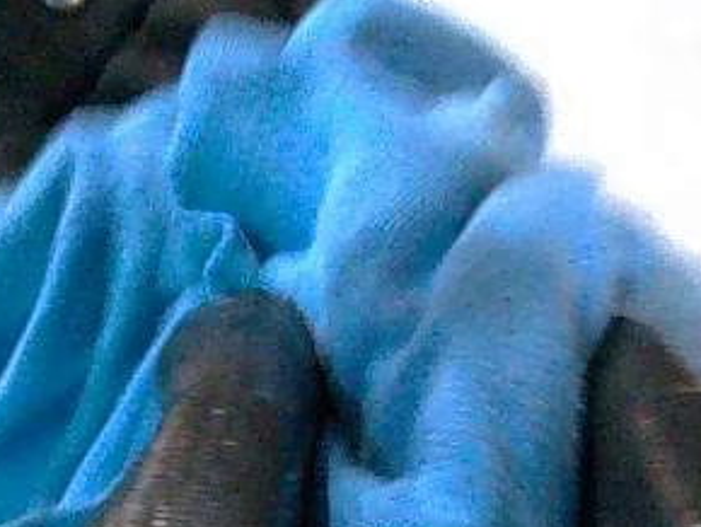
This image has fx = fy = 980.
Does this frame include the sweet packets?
No

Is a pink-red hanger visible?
No

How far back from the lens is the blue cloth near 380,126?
10.4 centimeters

